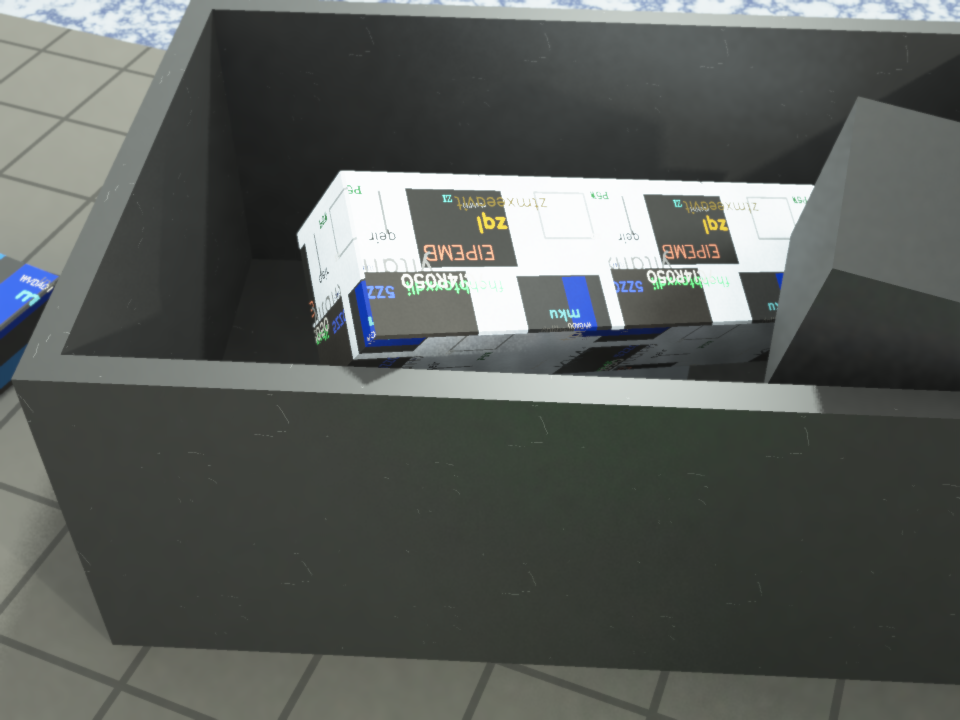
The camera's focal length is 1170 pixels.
Quick one: depth of the spot at pixel (x=814, y=45)? No need to be exact. Answer in a sentence. Answer: In this image, the depth of the spot at pixel (x=814, y=45) is roughly 423 mm.
Can you tell how far the spot at pixel (x=357, y=88) is from the camera? No need to be exact. Answer in a sentence. Answer: Seen from the camera, the spot at pixel (x=357, y=88) lies at a depth of 444 mm.
Compare the depth of the spot at pixel (x=469, y=382) and the spot at pixel (x=651, y=620); which is closer to the camera? Answer in a sentence. Answer: Comparing the spot at pixel (x=469, y=382) with the spot at pixel (x=651, y=620), the nearer to the camera is the spot at pixel (x=469, y=382).
What's the depth of the box located at (x=544, y=272) in this frame? No need to be exact. Answer in a sentence. Answer: The picture puts the box located at (x=544, y=272) at a depth of 319 mm.
